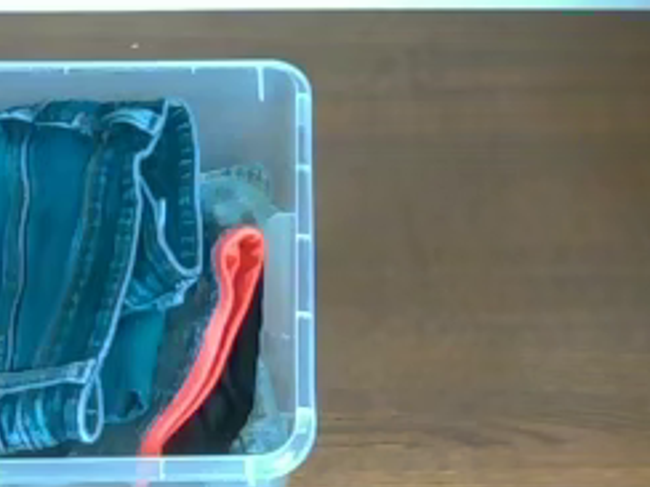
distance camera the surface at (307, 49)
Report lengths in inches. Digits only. 30.5
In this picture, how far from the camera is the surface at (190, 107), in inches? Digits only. 22.9
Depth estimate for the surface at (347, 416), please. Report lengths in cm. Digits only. 57.2
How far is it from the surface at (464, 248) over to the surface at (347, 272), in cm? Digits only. 9.2
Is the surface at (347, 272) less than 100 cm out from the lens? yes
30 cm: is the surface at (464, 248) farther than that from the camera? yes
